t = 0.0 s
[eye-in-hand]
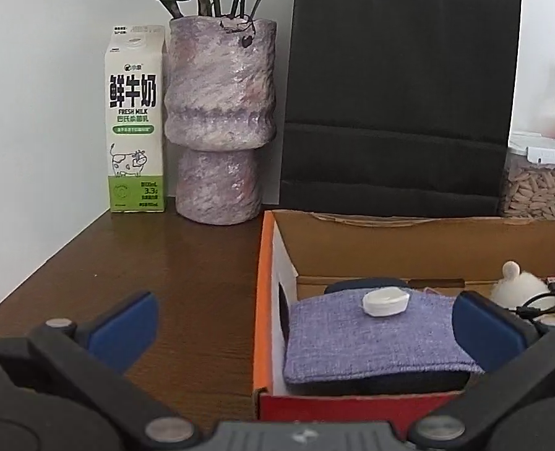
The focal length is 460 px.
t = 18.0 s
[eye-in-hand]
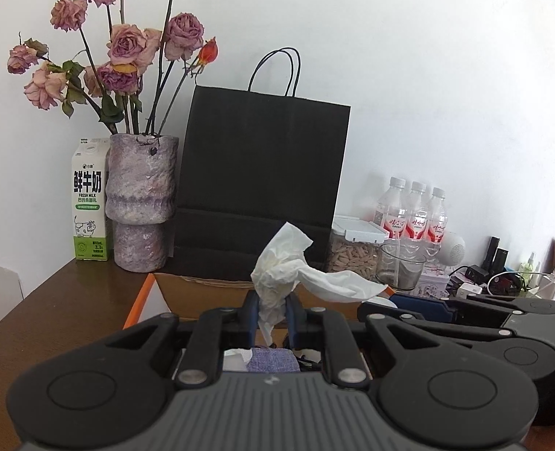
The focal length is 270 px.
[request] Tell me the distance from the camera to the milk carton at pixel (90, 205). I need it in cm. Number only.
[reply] 41.4
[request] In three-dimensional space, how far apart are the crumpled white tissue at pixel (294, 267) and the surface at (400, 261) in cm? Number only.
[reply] 38.1
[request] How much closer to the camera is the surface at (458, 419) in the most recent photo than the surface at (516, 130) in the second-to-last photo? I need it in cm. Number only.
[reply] 53.8
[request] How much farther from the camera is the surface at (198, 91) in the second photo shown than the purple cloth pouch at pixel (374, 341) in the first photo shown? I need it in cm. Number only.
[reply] 13.0
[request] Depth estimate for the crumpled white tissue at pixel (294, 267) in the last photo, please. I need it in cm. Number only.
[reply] 13.7
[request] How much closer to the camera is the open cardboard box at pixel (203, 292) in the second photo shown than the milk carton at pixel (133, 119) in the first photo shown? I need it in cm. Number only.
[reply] 20.4
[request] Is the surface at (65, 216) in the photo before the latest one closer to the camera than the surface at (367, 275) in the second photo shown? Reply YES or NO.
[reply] NO
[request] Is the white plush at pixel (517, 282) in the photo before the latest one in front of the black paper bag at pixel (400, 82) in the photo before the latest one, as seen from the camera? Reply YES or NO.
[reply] YES
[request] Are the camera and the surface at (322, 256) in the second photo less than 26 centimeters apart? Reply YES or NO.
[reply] NO
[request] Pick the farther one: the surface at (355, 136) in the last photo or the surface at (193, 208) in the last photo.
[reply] surface at (355, 136) in the last photo
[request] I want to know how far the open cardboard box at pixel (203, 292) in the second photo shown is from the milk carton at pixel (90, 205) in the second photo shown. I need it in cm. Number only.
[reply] 29.2
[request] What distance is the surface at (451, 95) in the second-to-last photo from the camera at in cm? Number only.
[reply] 46.3
